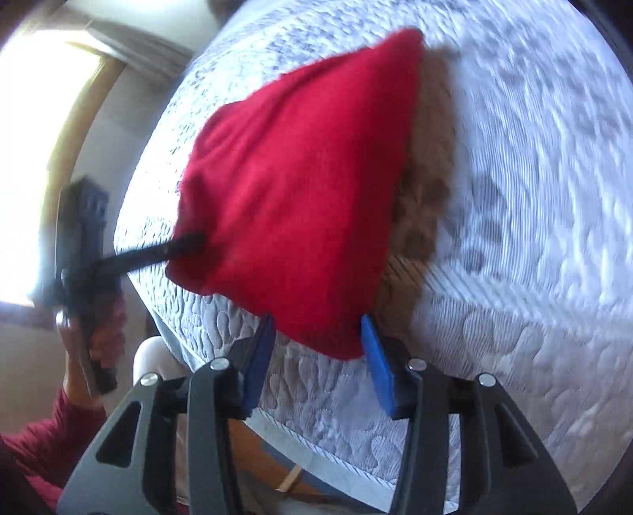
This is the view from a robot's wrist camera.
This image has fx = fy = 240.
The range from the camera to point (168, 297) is 29 cm.
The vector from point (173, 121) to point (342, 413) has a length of 70 cm.
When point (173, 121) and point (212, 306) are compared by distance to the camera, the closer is point (212, 306).
